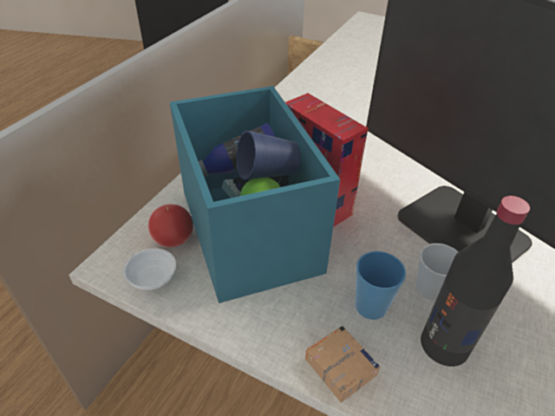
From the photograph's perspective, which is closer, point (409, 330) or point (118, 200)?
point (409, 330)

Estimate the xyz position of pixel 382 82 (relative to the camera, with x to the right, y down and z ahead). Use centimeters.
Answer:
(21.2, -25.2, 91.8)

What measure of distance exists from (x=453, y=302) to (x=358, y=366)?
164 mm

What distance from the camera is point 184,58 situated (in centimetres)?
129.1

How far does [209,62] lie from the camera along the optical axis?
1410 millimetres

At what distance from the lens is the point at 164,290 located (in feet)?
2.598

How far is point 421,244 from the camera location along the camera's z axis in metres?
0.882

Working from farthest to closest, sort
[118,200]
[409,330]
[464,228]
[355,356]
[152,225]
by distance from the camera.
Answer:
[118,200]
[464,228]
[152,225]
[409,330]
[355,356]

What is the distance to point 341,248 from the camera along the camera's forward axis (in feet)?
2.861

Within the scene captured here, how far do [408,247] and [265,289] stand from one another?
291 millimetres

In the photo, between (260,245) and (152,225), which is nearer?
(260,245)

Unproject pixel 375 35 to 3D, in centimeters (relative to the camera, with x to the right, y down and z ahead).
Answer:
(34.9, -61.3, 162.0)

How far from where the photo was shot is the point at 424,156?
0.909 metres

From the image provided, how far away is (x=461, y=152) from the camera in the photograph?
2.732 ft

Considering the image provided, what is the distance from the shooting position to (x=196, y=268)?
32.67 inches

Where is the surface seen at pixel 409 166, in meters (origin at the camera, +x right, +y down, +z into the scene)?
(0.308, -0.096, 1.063)

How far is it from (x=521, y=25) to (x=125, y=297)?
29.54 inches

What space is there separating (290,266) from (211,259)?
5.40 inches

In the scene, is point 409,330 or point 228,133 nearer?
point 409,330

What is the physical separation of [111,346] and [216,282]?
88.5 centimetres

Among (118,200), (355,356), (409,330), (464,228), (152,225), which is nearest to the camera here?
(355,356)

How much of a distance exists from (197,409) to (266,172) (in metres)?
1.011

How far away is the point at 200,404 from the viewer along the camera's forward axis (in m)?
1.453
